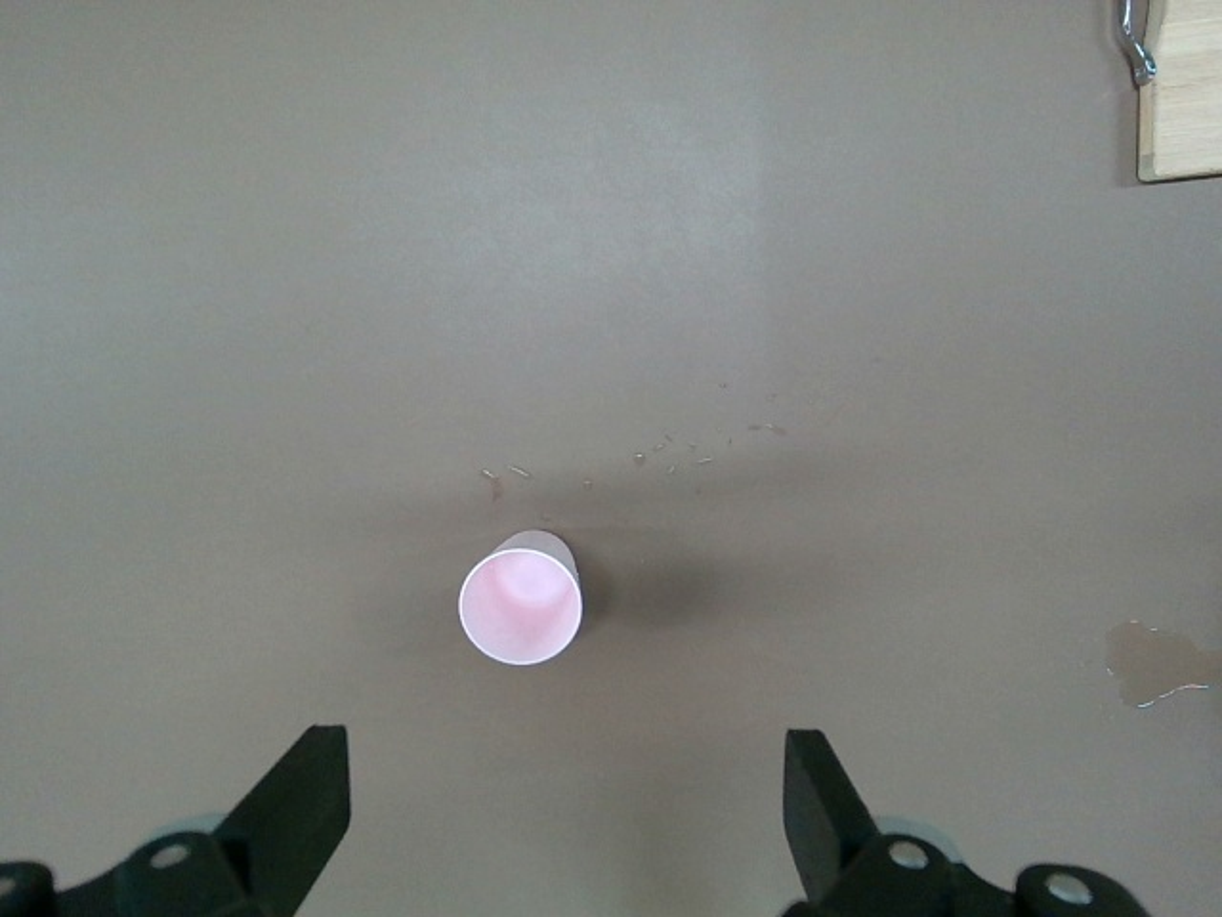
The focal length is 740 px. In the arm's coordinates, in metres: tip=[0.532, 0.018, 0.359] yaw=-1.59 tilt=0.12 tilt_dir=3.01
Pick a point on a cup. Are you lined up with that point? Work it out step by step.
Cup: pixel (522, 606)
Spot straight below the gripper: (609, 446)
Error right in the picture ≈ -0.064 m
Error up in the picture ≈ -0.111 m
Picture right, in the arm's axes = (cos(yaw), sin(yaw)) = (cos(-1.59), sin(-1.59)) = (-0.019, -1.000)
Picture up, in the arm's axes = (-sin(yaw), cos(yaw)) = (1.000, -0.019)
Move = error right · picture right + error up · picture up = -0.064 · (-0.019, -1.000) + (-0.111) · (1.000, -0.019) = (-0.110, 0.066) m
Goal = tip + move = (0.532, 0.018) + (-0.110, 0.066) = (0.422, 0.084) m
Distance to move = √((-0.110)² + 0.066²) = 0.128 m
Lined up (within 0.02 m)? 0.128 ≥ 0.02, so no
